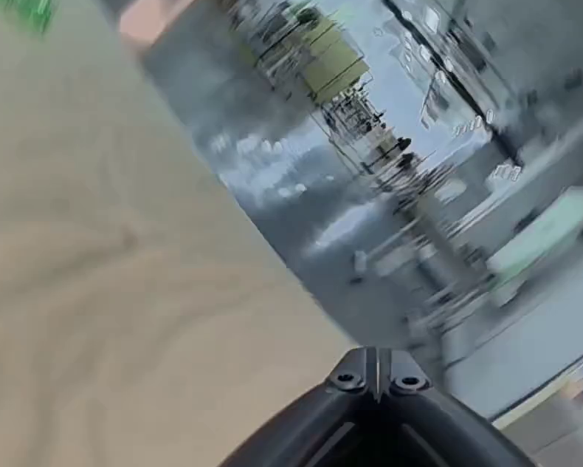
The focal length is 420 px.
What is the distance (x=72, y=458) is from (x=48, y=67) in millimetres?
529

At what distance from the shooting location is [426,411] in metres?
0.08

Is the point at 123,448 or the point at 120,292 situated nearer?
the point at 123,448

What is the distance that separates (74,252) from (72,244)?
0.01m

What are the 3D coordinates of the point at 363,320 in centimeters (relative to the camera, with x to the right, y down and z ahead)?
(63.0, 79.6, 373.7)

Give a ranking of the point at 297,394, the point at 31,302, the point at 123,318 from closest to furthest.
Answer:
1. the point at 31,302
2. the point at 123,318
3. the point at 297,394

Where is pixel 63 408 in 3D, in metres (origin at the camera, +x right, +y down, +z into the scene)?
(-0.220, 0.167, 0.348)

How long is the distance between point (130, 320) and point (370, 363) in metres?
0.47

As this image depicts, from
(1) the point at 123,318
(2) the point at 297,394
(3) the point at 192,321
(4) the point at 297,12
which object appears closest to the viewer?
(1) the point at 123,318

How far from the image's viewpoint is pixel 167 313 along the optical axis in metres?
0.58

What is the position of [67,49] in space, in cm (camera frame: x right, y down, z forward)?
(-40.4, -29.6, 62.5)

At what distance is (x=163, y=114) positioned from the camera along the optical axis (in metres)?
0.90

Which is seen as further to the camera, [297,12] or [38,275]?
[297,12]

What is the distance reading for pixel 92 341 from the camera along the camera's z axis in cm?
42.9

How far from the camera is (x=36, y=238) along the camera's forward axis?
41.9cm

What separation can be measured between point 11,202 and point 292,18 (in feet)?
22.08

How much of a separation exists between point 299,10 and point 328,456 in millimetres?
7086

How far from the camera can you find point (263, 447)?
7.4 cm

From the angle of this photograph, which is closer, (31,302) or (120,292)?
(31,302)

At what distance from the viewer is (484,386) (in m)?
2.81

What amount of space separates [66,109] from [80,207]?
6.61 inches

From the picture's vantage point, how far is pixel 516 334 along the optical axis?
3234 millimetres

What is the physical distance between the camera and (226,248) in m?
0.88
